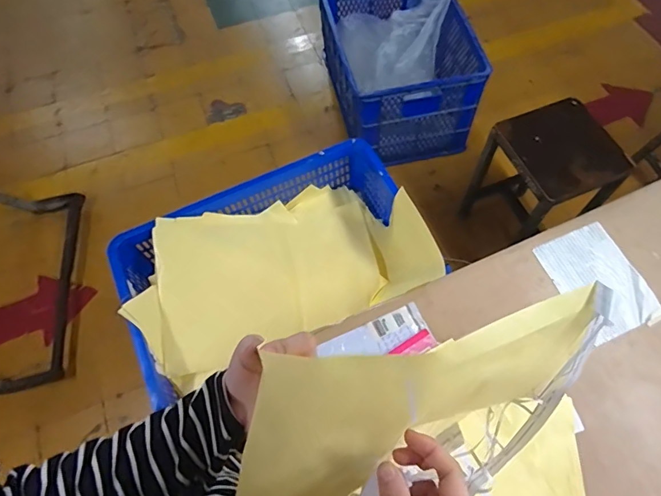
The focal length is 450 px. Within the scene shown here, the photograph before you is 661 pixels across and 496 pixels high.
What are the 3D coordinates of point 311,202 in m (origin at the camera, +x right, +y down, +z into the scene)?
(-0.045, -0.113, 1.107)

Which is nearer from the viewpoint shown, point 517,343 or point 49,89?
point 517,343

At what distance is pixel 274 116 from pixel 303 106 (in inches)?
4.86

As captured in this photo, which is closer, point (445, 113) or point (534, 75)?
point (445, 113)

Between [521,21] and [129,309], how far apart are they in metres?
2.020

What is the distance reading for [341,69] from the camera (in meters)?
1.609

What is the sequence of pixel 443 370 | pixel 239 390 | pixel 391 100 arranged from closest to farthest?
pixel 443 370 → pixel 239 390 → pixel 391 100

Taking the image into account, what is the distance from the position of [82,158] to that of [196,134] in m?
0.466

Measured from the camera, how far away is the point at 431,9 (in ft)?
5.085

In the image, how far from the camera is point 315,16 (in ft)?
6.705

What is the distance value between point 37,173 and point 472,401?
2047mm

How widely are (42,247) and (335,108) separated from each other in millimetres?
1203

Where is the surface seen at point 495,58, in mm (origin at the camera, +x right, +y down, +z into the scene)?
(720, -825, 1885)

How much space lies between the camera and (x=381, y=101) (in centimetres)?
144.2

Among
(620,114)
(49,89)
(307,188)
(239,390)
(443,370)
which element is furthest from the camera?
(49,89)

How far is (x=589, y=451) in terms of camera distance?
66.4cm

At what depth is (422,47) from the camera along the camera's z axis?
61.38 inches

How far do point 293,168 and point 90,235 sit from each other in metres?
1.006

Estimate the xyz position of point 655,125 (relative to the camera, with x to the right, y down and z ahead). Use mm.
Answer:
(1330, -503, 1716)

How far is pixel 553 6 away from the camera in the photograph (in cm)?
197.8

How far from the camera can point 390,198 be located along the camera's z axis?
102.8 centimetres

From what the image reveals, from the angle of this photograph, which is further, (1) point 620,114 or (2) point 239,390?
(1) point 620,114

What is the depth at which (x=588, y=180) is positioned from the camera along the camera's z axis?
1109 millimetres
